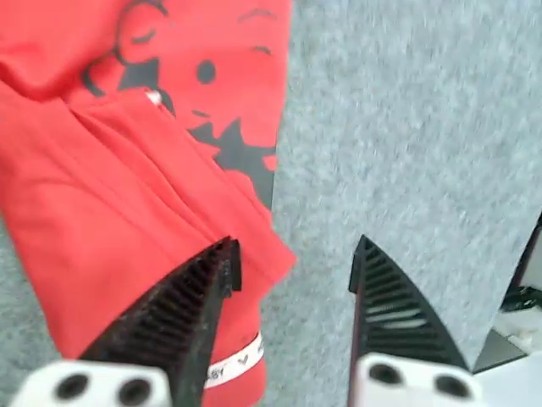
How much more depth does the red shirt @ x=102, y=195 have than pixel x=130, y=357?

3.3 inches

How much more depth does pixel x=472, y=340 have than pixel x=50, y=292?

6.3 inches

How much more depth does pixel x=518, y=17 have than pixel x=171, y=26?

3.2 inches

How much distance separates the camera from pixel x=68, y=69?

6.1 inches

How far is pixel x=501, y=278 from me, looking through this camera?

12.6 inches

